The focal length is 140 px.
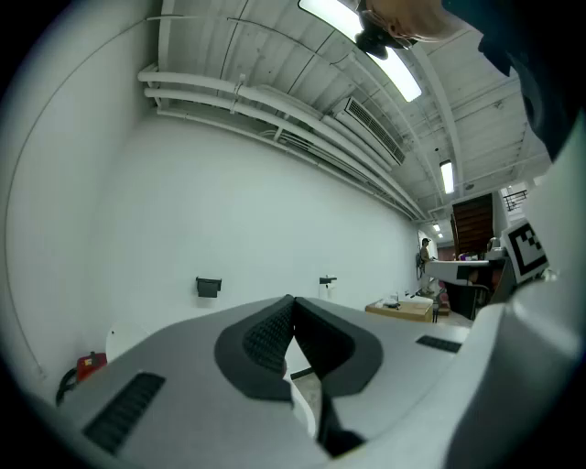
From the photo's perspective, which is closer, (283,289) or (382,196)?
(283,289)

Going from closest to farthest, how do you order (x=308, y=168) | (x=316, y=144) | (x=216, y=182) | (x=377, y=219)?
(x=216, y=182), (x=316, y=144), (x=308, y=168), (x=377, y=219)

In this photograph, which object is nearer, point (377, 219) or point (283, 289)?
point (283, 289)

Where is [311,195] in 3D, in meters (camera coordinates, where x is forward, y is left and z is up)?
(1.576, -0.231, 0.434)

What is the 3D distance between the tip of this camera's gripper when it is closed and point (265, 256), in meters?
1.089

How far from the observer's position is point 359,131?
1.271 meters

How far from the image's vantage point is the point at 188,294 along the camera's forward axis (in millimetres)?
803

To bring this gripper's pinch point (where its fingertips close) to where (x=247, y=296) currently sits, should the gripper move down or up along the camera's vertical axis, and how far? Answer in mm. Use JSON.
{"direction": "down", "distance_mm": 462}

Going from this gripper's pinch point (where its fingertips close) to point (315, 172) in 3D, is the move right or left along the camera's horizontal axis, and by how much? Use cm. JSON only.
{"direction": "right", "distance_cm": 29.6}

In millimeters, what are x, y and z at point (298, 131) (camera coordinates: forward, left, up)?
(1196, -68, 1013)

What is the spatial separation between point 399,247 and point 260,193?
3.258m

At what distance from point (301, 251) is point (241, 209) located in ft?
2.283

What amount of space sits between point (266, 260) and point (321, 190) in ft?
3.625

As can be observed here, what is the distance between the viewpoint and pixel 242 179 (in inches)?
46.61

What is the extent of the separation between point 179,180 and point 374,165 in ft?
7.280

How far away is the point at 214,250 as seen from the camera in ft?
3.163

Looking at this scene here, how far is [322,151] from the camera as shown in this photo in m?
1.573

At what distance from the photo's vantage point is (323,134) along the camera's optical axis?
1306 mm

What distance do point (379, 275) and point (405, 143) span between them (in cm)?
212.8

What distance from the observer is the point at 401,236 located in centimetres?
291.0

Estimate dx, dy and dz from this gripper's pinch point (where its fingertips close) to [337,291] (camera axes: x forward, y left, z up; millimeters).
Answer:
(1378, -520, -643)

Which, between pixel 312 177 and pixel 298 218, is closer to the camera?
pixel 298 218

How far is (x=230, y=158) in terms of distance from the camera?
1.156m

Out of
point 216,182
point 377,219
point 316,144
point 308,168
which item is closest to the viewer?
point 216,182

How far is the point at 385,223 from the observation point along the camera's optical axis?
8.222 ft

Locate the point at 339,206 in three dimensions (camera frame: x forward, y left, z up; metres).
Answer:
(1.794, -0.640, 0.351)

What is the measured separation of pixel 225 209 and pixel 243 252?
385 millimetres
